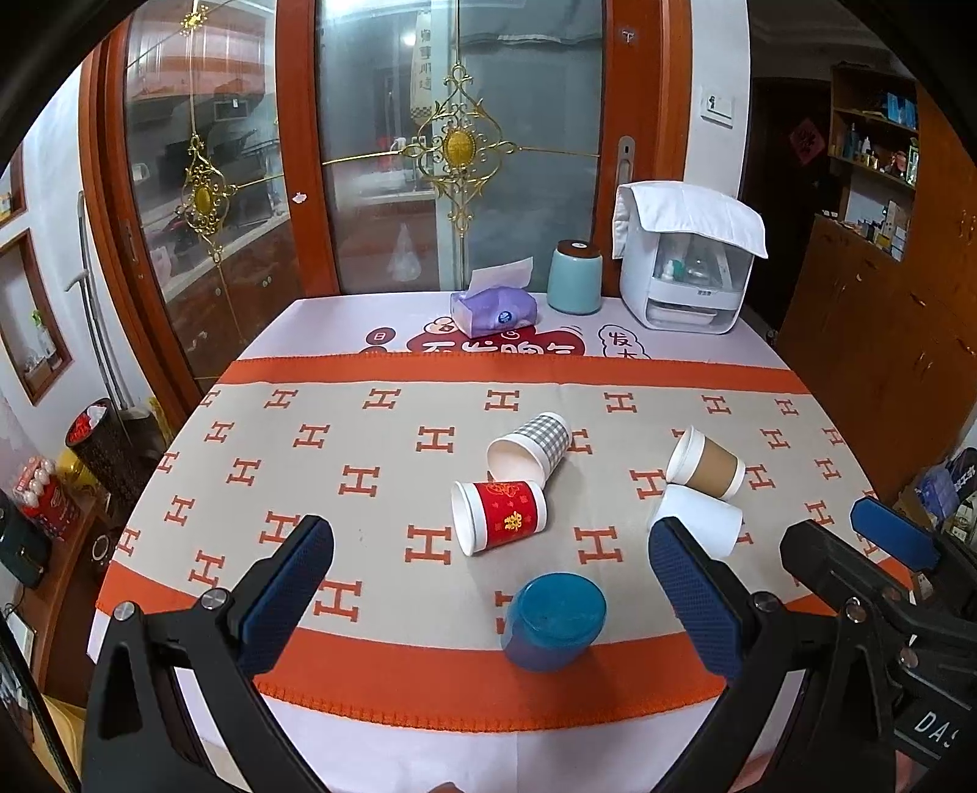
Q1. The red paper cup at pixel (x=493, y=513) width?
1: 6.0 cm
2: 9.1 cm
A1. 1

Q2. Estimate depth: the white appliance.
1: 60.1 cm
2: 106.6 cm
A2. 1

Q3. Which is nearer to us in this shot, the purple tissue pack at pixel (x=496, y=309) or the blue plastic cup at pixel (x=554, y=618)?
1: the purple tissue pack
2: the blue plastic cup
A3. 2

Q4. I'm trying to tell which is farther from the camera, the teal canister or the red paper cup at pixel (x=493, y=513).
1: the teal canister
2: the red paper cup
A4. 1

